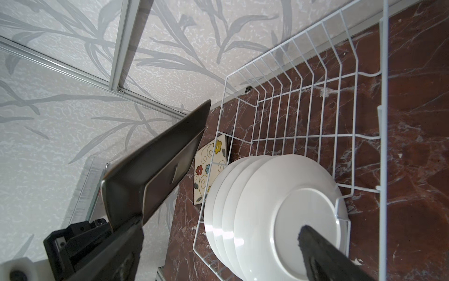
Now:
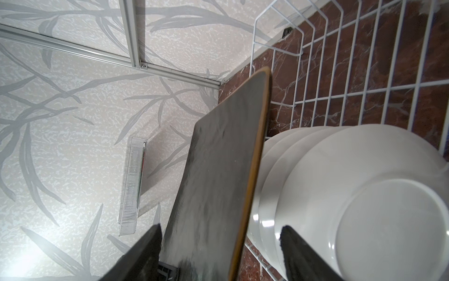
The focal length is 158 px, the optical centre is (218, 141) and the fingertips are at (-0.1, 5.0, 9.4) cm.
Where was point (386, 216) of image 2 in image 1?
[303, 212]
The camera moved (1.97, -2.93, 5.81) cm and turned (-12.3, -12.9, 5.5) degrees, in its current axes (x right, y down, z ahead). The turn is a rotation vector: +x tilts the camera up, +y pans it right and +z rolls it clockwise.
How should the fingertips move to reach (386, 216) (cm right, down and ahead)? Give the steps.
In image 1: (303, 212)
Lens distortion: small
With the camera's turn undone = (303, 212) rotated by (12.3, 12.9, -5.5) degrees = (353, 172)
Disparity in y = 172 − 216 = -44 px
Pixels from centre = 172 − 141 = 31 px
Depth = (focal length × move down − pixels from centre × move ahead) / disparity = (158 × (-2.93) − 31 × 5.81) / (-44) = (-462.94 − 180.11) / (-44) = -643.05 / (-44) = 14.6 cm
Right of the camera ≈ 15.6 cm
Down from the camera ≈ 6.5 cm
Offset = (right, down, depth) − fingertips = (15.6, 6.5, 14.6) − (-0.1, 5.0, 9.4) = (15.7, 1.5, 5.2) cm
If I closed now, would that point be between the fingertips? no
